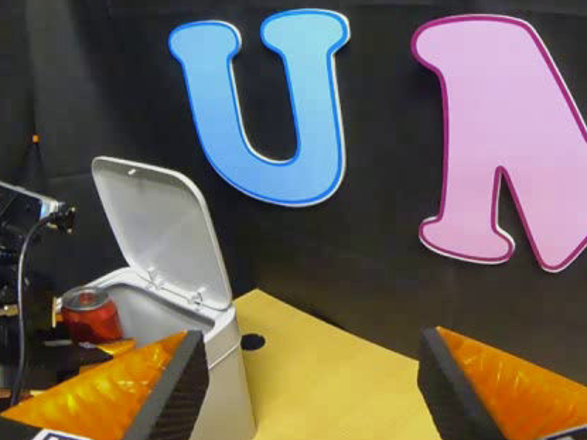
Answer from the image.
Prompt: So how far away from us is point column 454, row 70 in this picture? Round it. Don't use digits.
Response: Forty-two centimetres

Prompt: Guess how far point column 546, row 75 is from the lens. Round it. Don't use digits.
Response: Thirty-five centimetres

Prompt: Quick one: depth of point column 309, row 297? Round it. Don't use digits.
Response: Eighty-five centimetres

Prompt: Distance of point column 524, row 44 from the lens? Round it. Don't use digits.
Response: Thirty-five centimetres

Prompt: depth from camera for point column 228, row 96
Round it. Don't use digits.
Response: Sixty-six centimetres

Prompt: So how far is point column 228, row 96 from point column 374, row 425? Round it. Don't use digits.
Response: Sixty-two centimetres

